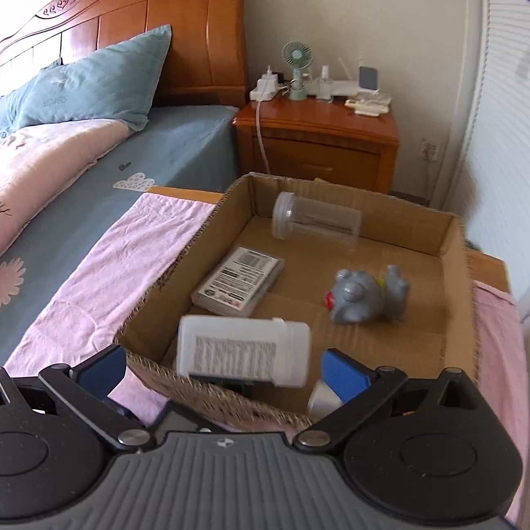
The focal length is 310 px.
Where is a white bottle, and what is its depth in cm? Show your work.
Position in the image: (244, 352)
Edge pixels: (176, 343), (310, 355)
Size in pixels = √((310 - 176)² + (355 - 343)²) = 135 px
Actual size ≈ 8.4 cm
Depth = focal length · actual size / size in pixels = 310 · 8.4 / 135 = 19.3 cm
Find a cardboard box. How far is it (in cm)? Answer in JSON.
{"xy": [461, 292], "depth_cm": 21.1}
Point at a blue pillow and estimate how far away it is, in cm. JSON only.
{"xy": [88, 92], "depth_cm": 80.6}
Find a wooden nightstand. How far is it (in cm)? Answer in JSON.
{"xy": [317, 141], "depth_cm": 75.8}
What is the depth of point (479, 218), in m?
0.714
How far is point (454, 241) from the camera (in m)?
0.252
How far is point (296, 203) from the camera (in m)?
0.305
